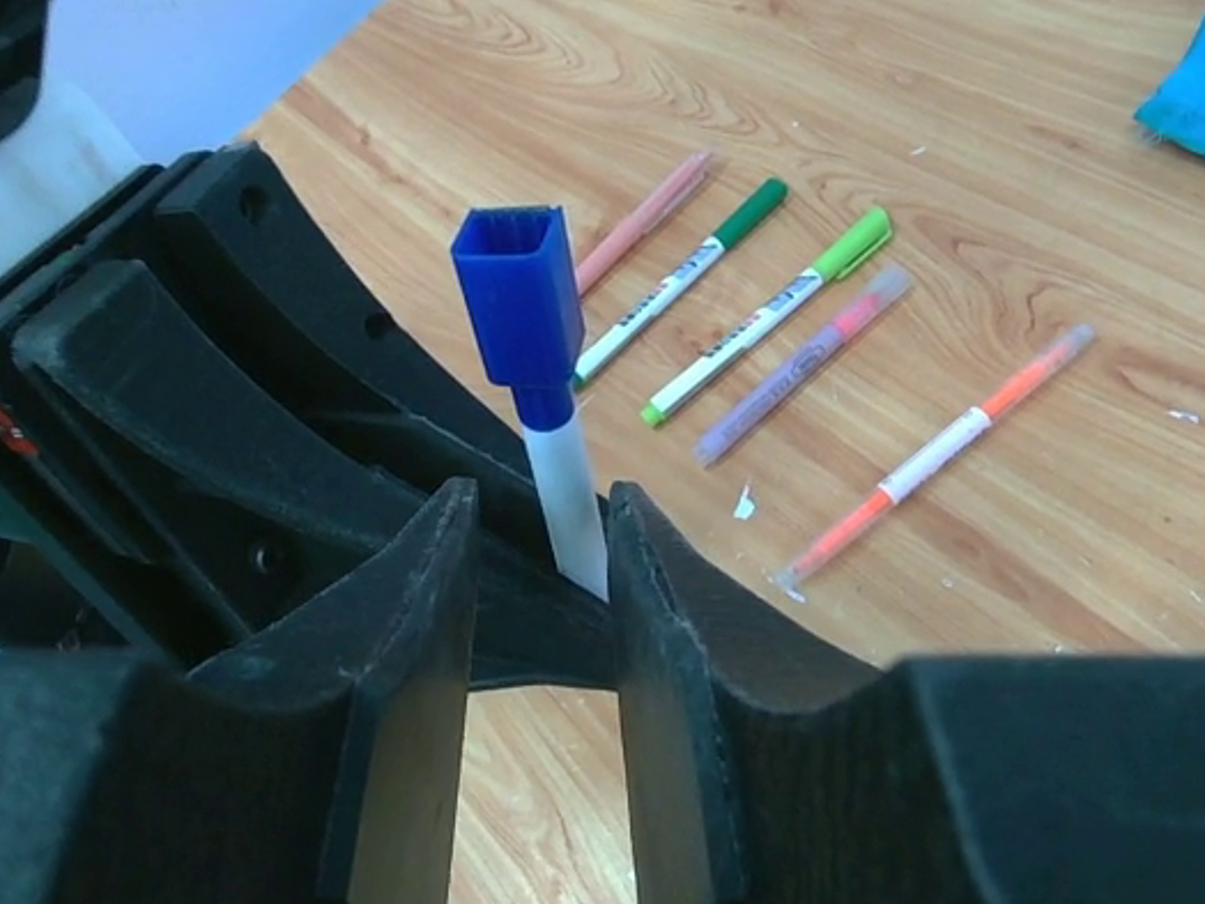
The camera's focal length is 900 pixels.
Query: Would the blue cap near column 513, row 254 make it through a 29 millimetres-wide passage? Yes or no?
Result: yes
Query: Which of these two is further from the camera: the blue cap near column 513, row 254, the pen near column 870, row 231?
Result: pen
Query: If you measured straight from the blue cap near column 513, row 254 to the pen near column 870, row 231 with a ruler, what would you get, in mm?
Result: 319
